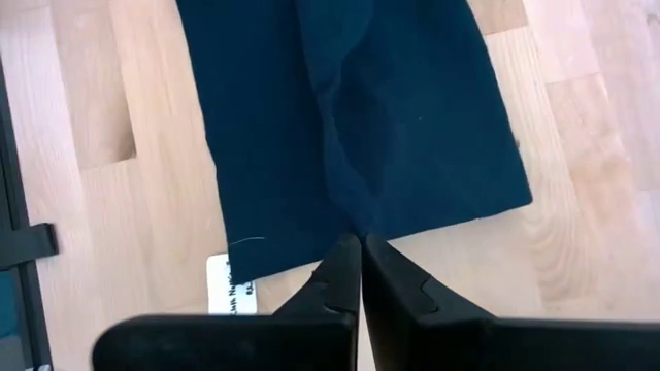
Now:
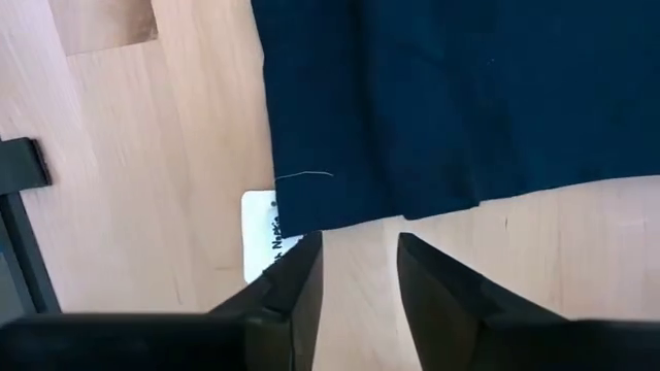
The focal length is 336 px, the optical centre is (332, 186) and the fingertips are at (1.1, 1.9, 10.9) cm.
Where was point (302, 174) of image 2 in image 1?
[245, 240]
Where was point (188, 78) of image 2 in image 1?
[154, 181]
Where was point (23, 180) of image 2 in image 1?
[39, 251]
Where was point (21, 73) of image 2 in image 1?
[50, 183]
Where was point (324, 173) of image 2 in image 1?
[261, 238]
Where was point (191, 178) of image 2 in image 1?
[159, 248]
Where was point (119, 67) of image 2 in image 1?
[111, 177]
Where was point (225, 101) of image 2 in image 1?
[180, 197]
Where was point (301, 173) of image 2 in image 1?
[245, 239]
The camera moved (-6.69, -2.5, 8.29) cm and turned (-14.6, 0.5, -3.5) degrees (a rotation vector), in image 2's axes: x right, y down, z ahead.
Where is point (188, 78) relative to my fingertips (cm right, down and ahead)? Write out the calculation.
Match in image 1: (154, 181)
Lens distortion: small
With the camera's turn undone = (154, 181) rotated by (14.6, -0.5, 3.5) degrees = (146, 81)
Parallax in x = 146 − 188 = -42 px
Pixels from centre = 146 − 332 = -186 px
Depth = (focal length × move right − pixels from centre × move ahead) ÷ parallax = (336 × (-6.69) − (-186) × 8.29) ÷ (-42) = (-2247.84 − (-1541.94)) ÷ (-42) = -705.9 ÷ (-42) = 16.8 cm
Right of the camera = (x − centre x) × depth ÷ focal length = (188 − 332) × 16.8 ÷ 336 = -7.2 cm
Down from the camera = (y − centre y) × depth ÷ focal length = (78 − 186) × 16.8 ÷ 336 = -5.4 cm
Offset = (right, down, depth) − fingertips = (-7.2, -5.4, 16.8) − (1.1, 1.9, 10.9) = (-8.3, -7.3, 5.9) cm
Would closing now pinch that exact spot? no
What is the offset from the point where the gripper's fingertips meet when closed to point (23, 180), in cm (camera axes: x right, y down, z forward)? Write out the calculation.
Match in image 1: (39, 251)
Lens distortion: small
With the camera's turn undone = (39, 251) rotated by (14.6, -0.5, 3.5) degrees = (36, 147)
Parallax in y = 147 − 180 = -33 px
Pixels from centre = 147 − 186 = -39 px
Depth = (focal length × move down − pixels from centre × move ahead) ÷ parallax = (336 × (-2.5) − (-39) × 8.29) ÷ (-33) = (-840 − (-323.31)) ÷ (-33) = -516.69 ÷ (-33) = 15.7 cm
Right of the camera ≈ -14.7 cm
Down from the camera ≈ -0.3 cm
Offset = (right, down, depth) − fingertips = (-14.7, -0.3, 15.7) − (1.1, 1.9, 10.9) = (-15.8, -2.2, 4.8) cm
Would closing now pinch that exact spot? no
